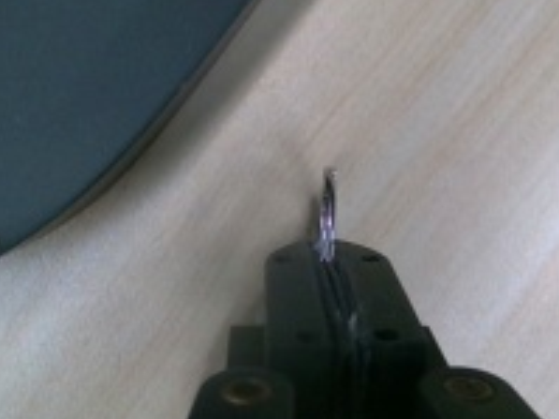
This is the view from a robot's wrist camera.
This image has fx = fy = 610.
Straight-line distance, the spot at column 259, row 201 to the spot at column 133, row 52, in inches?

1.5 in.

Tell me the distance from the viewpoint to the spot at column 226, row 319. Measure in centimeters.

12.4 cm.

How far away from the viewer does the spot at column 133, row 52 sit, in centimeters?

12.0 cm.

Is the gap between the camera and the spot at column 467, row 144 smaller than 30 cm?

Yep.

